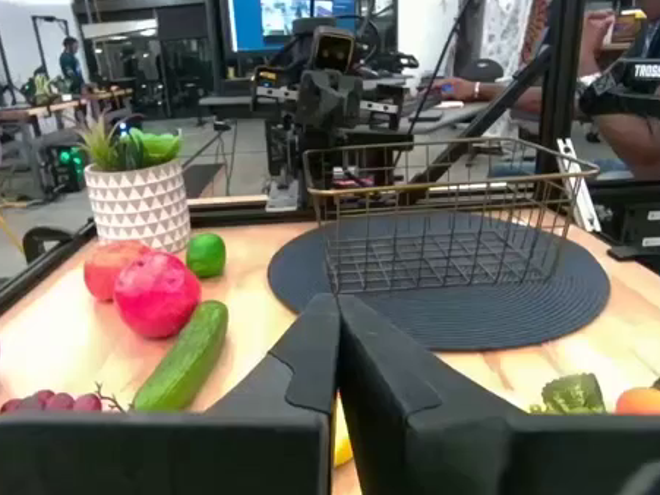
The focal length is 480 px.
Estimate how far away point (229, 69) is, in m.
1.476
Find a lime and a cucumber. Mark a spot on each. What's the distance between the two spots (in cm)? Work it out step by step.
Lime: at (207, 246), depth ≈ 56.8 cm
Cucumber: at (171, 387), depth ≈ 33.7 cm
Offset in the image plane ≈ 9.7 cm
Depth offset = 56.8 - 33.7 = 23.1 cm
Total distance = sqrt(offset in the image plane^2 + depth offset^2) = sqrt(9.7^2 + 23.1^2) = 25.1 cm
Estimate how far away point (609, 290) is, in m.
0.477
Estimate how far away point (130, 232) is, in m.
0.633
